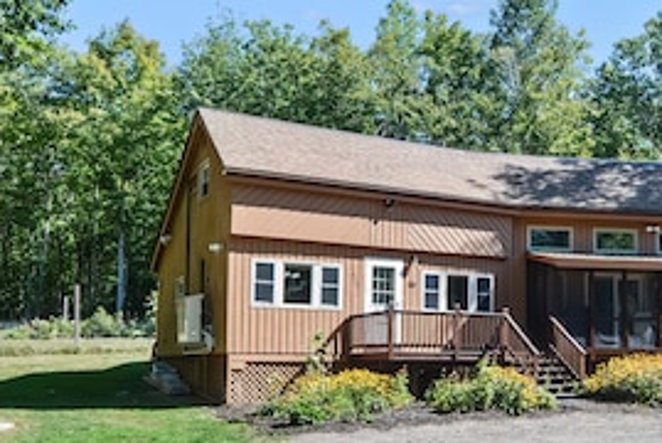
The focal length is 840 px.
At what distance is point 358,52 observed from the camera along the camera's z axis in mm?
37092

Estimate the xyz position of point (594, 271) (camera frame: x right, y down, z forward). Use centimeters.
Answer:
(603, 116, 1843)

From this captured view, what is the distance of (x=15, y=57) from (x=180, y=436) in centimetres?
679

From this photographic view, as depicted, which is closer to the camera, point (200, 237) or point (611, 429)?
point (611, 429)

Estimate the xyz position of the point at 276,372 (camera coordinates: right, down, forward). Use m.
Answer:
(-1.00, 3.00, 16.80)

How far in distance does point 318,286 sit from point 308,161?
2.70m

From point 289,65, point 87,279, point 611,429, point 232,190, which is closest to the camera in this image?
point 611,429

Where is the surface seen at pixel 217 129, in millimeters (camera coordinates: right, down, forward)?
(-2265, -1910, 18198)

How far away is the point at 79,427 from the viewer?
13920mm

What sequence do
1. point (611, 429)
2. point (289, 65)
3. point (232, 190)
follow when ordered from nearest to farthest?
point (611, 429) < point (232, 190) < point (289, 65)

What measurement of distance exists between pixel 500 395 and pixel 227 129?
26.6 ft

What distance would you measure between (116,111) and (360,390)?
30213mm

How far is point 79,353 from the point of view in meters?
27.5

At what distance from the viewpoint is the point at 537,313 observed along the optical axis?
18.9 meters

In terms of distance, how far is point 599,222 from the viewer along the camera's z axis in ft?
65.3

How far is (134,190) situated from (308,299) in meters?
25.4

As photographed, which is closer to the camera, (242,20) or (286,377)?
(286,377)

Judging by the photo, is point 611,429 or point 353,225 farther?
point 353,225

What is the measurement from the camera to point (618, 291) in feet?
60.7

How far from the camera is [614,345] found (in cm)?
1818

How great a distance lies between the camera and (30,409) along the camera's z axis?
16.4 m

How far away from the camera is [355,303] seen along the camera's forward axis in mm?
17676

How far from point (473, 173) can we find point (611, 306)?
4792 mm
